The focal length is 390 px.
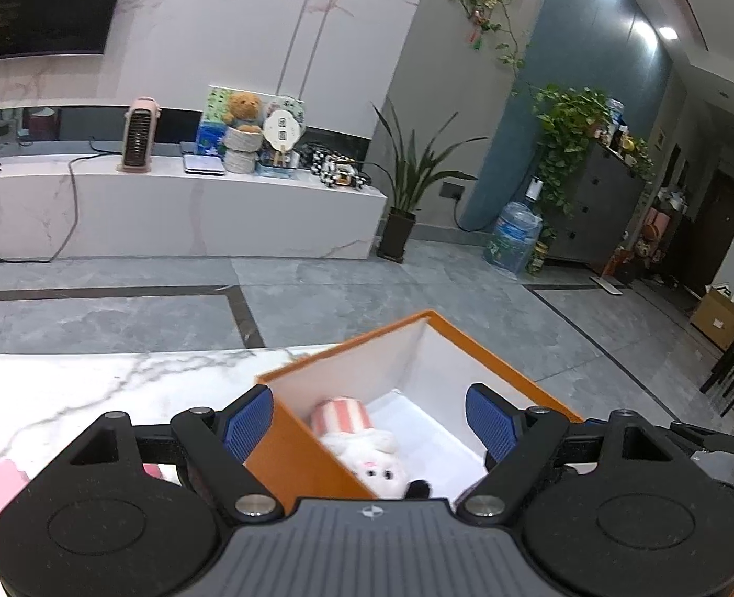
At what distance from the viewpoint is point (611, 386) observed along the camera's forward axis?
4.771 ft

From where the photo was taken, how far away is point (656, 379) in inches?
65.17

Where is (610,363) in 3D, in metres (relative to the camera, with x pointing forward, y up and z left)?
(1.646, -0.320, -1.204)

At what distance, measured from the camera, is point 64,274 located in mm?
995

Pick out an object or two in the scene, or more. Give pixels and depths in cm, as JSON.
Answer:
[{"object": "plush", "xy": [370, 452], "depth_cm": 27.6}, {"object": "table", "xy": [82, 394], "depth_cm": 29.5}]

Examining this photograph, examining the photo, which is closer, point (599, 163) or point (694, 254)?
point (599, 163)

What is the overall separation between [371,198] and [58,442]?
4.819ft

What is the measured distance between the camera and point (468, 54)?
1.641 m

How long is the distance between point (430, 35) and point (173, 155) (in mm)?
1260

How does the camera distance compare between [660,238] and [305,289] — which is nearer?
[305,289]

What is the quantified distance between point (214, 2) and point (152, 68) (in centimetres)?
33.0

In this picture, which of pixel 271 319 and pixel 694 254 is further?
pixel 694 254

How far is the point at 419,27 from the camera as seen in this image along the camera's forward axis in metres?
1.460

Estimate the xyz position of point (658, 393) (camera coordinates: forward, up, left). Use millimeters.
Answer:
(1540, -482, -1485)

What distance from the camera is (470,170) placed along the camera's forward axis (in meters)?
2.097

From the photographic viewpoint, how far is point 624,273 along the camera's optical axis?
320.6cm

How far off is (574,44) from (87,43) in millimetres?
2574

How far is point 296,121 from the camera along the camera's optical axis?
4.685ft
